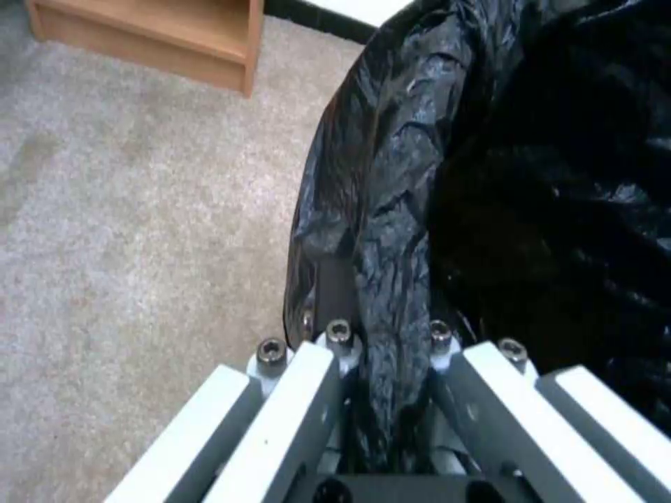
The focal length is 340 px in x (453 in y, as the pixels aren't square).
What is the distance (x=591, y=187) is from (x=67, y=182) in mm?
613

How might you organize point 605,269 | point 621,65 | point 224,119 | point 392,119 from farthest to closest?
point 224,119 > point 605,269 > point 621,65 > point 392,119

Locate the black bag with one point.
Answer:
(391,231)

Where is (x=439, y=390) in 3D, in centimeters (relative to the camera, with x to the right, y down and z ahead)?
(2.9, 2.9, 9.6)

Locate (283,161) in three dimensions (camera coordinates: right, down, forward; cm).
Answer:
(-10.1, -12.7, 64.7)

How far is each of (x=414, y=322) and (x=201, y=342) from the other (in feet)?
1.307

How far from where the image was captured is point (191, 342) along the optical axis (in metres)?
0.432

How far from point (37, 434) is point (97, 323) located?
0.326ft

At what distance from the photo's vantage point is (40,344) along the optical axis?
383 millimetres

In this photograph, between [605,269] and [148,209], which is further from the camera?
[148,209]

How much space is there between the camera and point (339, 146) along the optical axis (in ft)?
0.471

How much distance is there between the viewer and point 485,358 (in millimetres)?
84

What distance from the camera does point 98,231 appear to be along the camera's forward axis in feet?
1.540

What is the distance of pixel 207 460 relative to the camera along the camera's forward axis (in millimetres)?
69

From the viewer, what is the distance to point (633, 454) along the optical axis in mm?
65

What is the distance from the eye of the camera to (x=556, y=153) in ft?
0.631

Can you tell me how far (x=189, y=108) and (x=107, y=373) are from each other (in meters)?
0.399

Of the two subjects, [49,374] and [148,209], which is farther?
[148,209]
